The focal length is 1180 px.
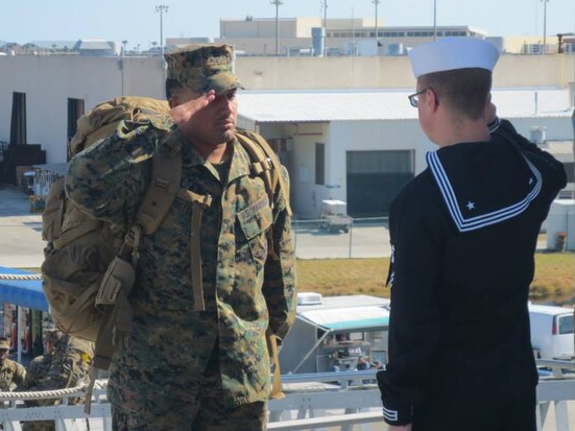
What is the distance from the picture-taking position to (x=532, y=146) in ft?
11.4

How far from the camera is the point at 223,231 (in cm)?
365

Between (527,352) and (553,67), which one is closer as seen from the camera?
(527,352)

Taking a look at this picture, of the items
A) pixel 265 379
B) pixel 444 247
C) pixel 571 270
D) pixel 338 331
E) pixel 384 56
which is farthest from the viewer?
pixel 384 56

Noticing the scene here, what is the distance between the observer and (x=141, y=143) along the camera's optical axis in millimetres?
3550

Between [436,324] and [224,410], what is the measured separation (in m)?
0.88

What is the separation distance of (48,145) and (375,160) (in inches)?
697

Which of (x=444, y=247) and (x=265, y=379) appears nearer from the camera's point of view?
(x=444, y=247)

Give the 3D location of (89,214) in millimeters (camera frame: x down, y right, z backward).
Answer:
(-3, -586, -3478)

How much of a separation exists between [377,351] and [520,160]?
14602 millimetres

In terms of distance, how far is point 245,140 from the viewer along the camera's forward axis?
3.88m

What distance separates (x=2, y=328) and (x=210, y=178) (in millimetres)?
14823

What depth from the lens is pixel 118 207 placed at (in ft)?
11.5

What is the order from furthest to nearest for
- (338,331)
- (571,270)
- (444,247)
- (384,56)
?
(384,56)
(571,270)
(338,331)
(444,247)

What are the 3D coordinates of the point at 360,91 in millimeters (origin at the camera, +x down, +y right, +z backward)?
(-4988, 2934, -47252)

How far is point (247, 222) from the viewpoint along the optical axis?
372 centimetres

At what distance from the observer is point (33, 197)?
131 feet

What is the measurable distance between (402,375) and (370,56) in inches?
1863

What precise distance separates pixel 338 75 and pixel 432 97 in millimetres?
46038

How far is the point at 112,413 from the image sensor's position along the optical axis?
12.1 feet

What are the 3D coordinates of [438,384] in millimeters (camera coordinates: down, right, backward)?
(453, 406, -3150)

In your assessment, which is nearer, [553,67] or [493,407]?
[493,407]

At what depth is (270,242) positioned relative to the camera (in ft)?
12.7
